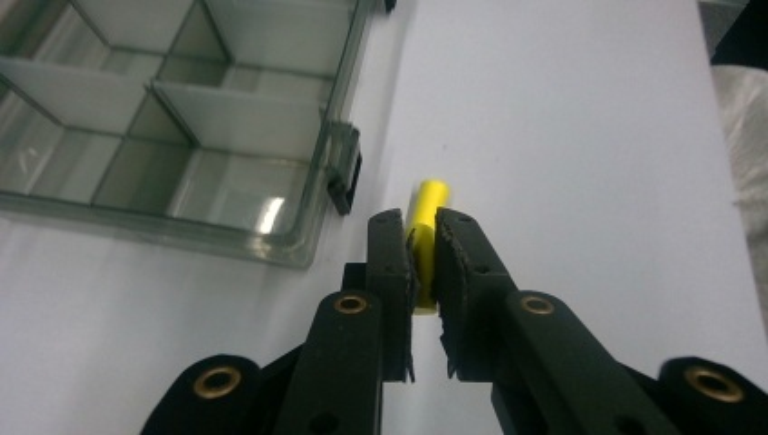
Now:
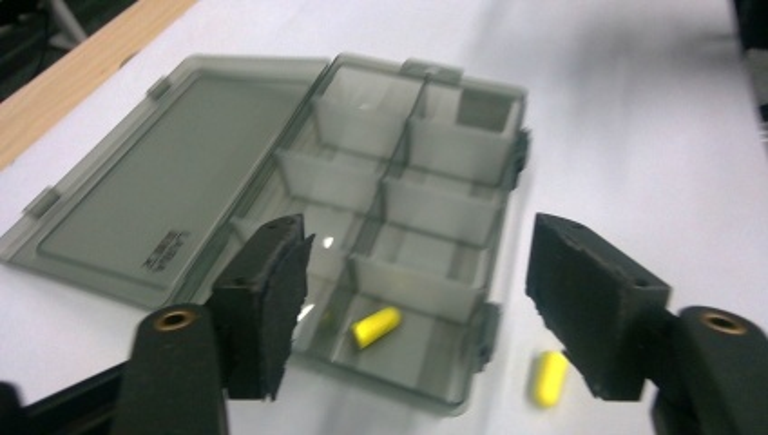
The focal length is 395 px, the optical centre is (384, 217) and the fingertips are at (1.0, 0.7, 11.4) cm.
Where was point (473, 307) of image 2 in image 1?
[319, 133]
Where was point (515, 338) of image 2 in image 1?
[393, 176]
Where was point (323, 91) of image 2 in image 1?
out of view
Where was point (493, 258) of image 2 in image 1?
[345, 70]
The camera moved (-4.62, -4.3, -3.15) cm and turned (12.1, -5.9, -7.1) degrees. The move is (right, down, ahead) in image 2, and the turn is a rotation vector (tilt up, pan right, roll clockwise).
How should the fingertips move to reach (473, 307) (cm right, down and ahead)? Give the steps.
Same point in image 1: (319, 133)
Lens distortion: small
Without the rotation = (319, 133) rotated by (-12.1, 5.9, 7.1) degrees = (367, 213)
Parallax in x = 367 − 473 = -106 px
Pixels from centre = 367 − 384 = -17 px
Depth = (focal length × move right − pixels from centre × move ahead) / parallax = (395 × (-4.62) − (-17) × (-3.15)) / (-106) = (-1824.9 − 53.55) / (-106) = -1878.45 / (-106) = 17.7 cm
Right of the camera = (x − centre x) × depth / focal length = (473 − 384) × 17.7 / 395 = 4.0 cm
Down from the camera = (y − centre y) × depth / focal length = (307 − 217) × 17.7 / 395 = 4.0 cm
Offset = (right, down, depth) − fingertips = (4.0, 4.0, 17.7) − (1.0, 0.7, 11.4) = (3.0, 3.3, 6.3) cm
Between the fingers? no
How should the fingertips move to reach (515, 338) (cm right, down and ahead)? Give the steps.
Same point in image 1: (393, 176)
Lens distortion: small
Without the rotation = (393, 176) rotated by (-12.1, 5.9, 7.1) degrees = (434, 264)
Parallax in x = 434 − 515 = -81 px
Pixels from centre = 434 − 384 = 50 px
Depth = (focal length × move right − pixels from centre × move ahead) / parallax = (395 × (-4.62) − 50 × (-3.15)) / (-81) = (-1824.9 − (-157.5)) / (-81) = -1667.4 / (-81) = 20.6 cm
Right of the camera = (x − centre x) × depth / focal length = (515 − 384) × 20.6 / 395 = 6.8 cm
Down from the camera = (y − centre y) × depth / focal length = (338 − 217) × 20.6 / 395 = 6.3 cm
Offset = (right, down, depth) − fingertips = (6.8, 6.3, 20.6) − (1.0, 0.7, 11.4) = (5.8, 5.6, 9.2) cm
Between the fingers? no
